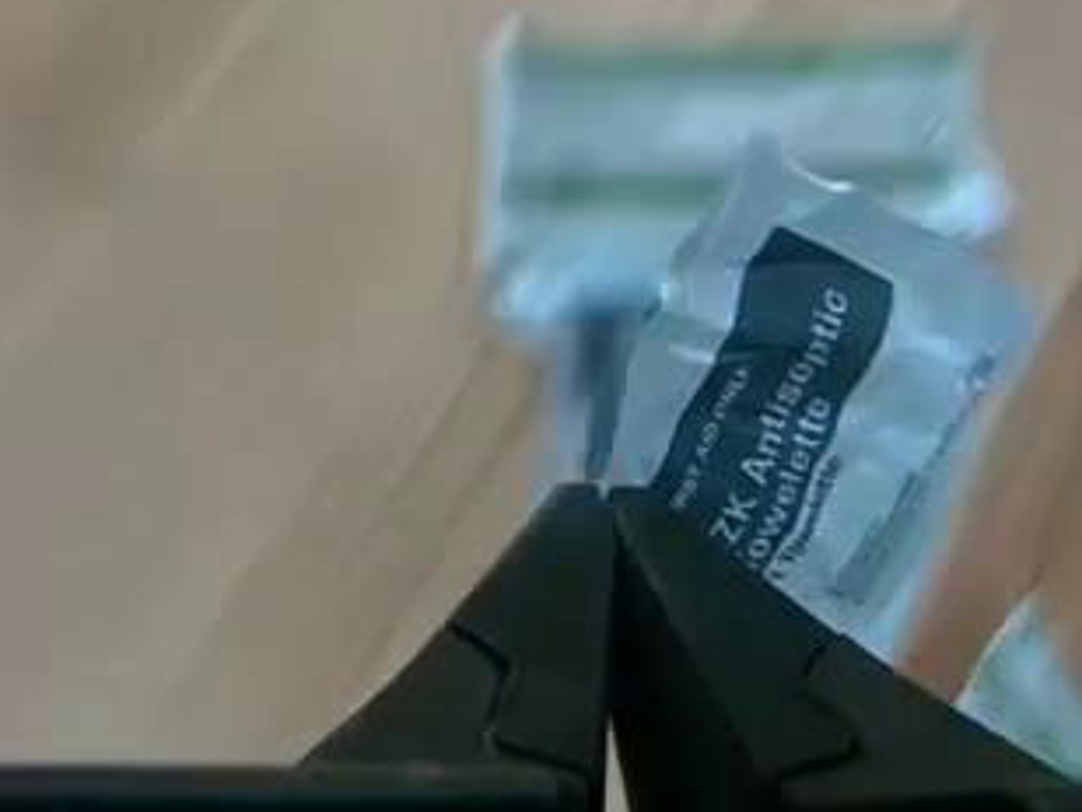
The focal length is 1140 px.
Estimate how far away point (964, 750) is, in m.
0.061
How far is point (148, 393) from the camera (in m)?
0.166
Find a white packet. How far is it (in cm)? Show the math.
Location: (838, 330)
Opposite edges: (654, 315), (958, 467)
Size in the image = √((958 - 654)² + (467 - 315)²) = 340 px
Real size ≈ 5.8 cm
Depth = focal length × real size / size in the image = 1140 × 5.8 / 340 = 19.4 cm
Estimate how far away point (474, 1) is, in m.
0.180
